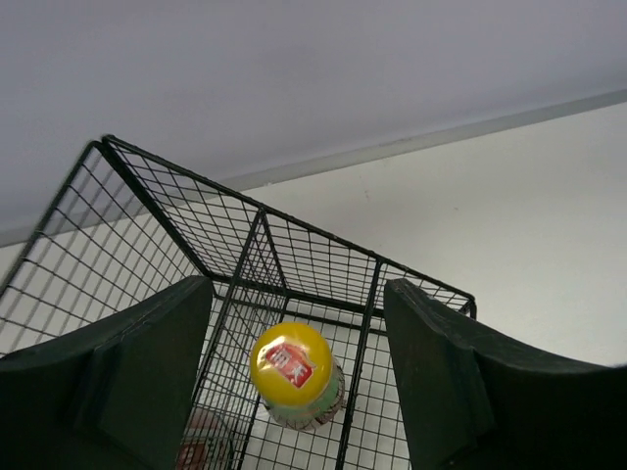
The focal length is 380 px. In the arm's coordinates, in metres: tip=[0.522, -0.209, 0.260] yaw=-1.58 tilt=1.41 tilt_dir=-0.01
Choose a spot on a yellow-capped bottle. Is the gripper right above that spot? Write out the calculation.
Yellow-capped bottle: at (297, 376)
Spot straight below the gripper: (310, 388)
Error right in the image ≈ 0.001 m
Error up in the image ≈ -0.032 m (measured in the arm's xy plane; from this camera angle, the point appears above the landing spot)
Image right, in the arm's axes = (cos(yaw), sin(yaw)) = (cos(-1.58), sin(-1.58)) = (-0.009, -1.000)
Image up, in the arm's axes = (-sin(yaw), cos(yaw)) = (1.000, -0.009)
Move = error right * image right + error up * image up = 0.001 * (-0.009, -1.000) + (-0.032) * (1.000, -0.009) = (-0.032, -0.001) m
New position = tip + move = (0.522, -0.209) + (-0.032, -0.001) = (0.490, -0.210) m
Length of the move = sqrt((-0.032)^2 + (-0.001)^2) = 0.032 m
Lined up (within 0.02 m)? 0.032 >= 0.02, so no
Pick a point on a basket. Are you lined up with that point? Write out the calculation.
Basket: at (308, 278)
Spot straight below the gripper: (310, 388)
Error right in the image ≈ -0.002 m
Error up in the image ≈ 0.104 m
Image right, in the arm's axes = (cos(yaw), sin(yaw)) = (cos(-1.58), sin(-1.58)) = (-0.009, -1.000)
Image up, in the arm's axes = (-sin(yaw), cos(yaw)) = (1.000, -0.009)
Move = error right * image right + error up * image up = -0.002 * (-0.009, -1.000) + 0.104 * (1.000, -0.009) = (0.104, 0.001) m
New position = tip + move = (0.522, -0.209) + (0.104, 0.001) = (0.626, -0.208) m
Length of the move = sqrt(0.104^2 + 0.001^2) = 0.104 m
Lined up (within 0.02 m)? 0.104 >= 0.02, so no
